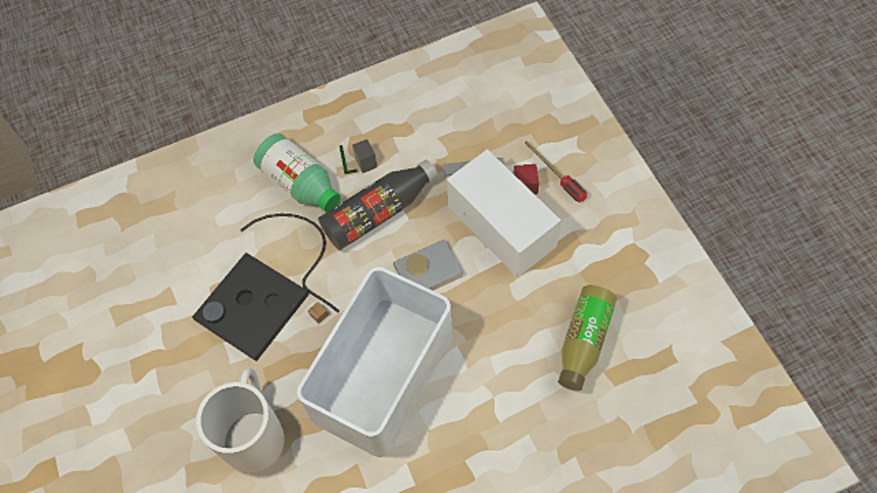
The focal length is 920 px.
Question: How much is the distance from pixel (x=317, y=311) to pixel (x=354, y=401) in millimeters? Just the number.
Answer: 125

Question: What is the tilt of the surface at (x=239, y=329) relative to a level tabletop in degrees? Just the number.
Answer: 0

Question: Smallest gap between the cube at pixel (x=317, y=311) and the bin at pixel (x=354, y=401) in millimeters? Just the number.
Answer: 46

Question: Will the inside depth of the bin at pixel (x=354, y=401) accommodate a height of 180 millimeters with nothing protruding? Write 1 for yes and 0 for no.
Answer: 0

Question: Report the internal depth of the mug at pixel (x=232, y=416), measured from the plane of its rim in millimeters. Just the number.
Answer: 100

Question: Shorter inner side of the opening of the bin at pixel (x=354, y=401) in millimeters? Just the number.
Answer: 101

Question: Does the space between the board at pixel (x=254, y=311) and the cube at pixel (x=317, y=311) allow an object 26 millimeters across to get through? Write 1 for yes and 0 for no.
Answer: 0

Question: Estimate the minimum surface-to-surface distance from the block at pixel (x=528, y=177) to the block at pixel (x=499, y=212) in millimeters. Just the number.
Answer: 10

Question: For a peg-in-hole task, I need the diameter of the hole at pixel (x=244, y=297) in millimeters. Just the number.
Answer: 22

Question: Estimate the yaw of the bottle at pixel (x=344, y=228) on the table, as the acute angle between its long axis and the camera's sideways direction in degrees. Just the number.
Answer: 36

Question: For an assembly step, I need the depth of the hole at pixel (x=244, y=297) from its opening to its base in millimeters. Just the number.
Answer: 11

